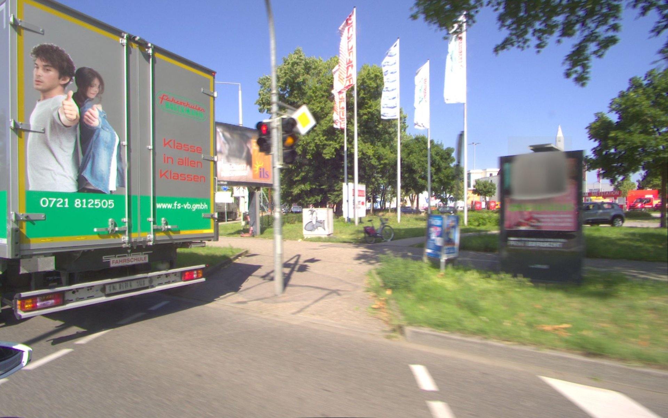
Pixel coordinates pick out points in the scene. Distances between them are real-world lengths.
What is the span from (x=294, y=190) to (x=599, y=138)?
3407cm

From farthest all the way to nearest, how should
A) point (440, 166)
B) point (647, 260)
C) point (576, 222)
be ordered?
point (440, 166) → point (647, 260) → point (576, 222)

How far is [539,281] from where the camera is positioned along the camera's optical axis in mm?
6465

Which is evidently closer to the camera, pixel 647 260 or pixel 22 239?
pixel 22 239

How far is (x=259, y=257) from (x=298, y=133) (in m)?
4.81

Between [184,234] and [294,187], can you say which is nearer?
[184,234]

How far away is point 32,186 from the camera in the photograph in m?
3.27

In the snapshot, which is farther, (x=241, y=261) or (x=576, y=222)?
(x=241, y=261)

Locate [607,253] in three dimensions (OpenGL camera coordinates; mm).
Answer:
(7708, -1041, -9654)

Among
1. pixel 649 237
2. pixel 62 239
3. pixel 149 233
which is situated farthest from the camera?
pixel 649 237

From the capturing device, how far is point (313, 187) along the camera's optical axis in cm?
4717

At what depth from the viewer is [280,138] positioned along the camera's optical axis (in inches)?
236

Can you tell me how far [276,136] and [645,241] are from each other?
13543 millimetres

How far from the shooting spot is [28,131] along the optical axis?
10.1 feet

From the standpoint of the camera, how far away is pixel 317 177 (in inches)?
1914

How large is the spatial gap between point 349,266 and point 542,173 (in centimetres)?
467

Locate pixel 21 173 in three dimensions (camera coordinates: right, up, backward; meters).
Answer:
(-2.94, 0.37, -3.20)

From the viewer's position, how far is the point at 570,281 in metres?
6.22

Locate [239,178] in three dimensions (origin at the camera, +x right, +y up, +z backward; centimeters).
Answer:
(-470, 174, -1697)

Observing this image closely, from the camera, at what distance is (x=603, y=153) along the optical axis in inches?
655

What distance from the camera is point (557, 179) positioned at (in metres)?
6.31

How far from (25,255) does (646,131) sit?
81.1 feet

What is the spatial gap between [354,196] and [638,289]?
627 inches
